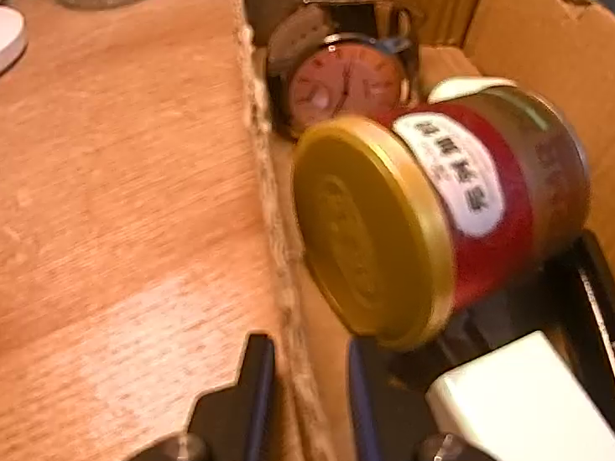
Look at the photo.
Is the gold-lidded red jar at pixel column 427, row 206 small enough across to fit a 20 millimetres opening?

Nope

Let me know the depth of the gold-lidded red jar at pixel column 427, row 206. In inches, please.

3.9

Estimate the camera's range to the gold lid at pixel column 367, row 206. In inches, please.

4.3

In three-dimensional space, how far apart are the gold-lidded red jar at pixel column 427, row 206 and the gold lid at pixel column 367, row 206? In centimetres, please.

1.6

